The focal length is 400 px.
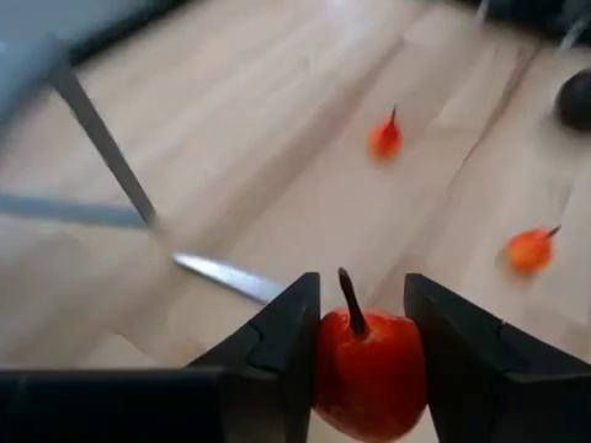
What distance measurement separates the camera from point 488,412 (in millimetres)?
59

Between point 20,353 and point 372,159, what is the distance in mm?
300

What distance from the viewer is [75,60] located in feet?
1.45

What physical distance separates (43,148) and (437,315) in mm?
402

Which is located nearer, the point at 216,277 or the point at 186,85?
the point at 216,277

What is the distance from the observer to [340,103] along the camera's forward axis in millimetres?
401

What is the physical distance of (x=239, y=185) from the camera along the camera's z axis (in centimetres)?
34.7

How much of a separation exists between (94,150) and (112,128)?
0.098 feet

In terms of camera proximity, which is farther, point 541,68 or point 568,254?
point 541,68

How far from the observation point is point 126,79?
0.43 metres

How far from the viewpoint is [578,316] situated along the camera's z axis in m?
0.27

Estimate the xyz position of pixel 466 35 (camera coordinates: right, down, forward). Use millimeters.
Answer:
(206, -226, 466)

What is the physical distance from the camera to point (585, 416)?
1.53 inches

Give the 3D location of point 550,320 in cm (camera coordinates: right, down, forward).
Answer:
(18.3, 7.1, 26.9)

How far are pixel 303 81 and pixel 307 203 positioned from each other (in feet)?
0.52

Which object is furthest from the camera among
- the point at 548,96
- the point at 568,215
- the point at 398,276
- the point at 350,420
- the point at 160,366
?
the point at 548,96

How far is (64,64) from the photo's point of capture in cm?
20.5

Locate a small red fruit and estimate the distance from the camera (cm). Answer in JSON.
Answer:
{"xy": [365, 368], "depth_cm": 8.5}
